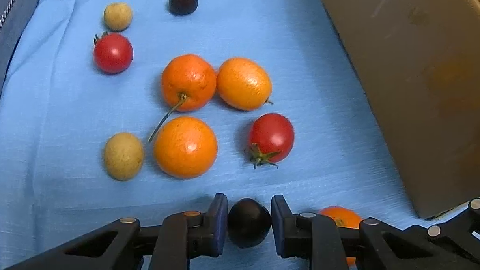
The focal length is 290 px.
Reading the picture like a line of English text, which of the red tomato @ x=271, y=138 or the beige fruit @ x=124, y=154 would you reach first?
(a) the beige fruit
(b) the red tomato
(a) the beige fruit
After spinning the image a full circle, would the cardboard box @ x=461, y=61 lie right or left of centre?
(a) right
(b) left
(a) right
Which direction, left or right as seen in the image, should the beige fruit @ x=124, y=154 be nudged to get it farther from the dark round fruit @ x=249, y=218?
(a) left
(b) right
(a) left
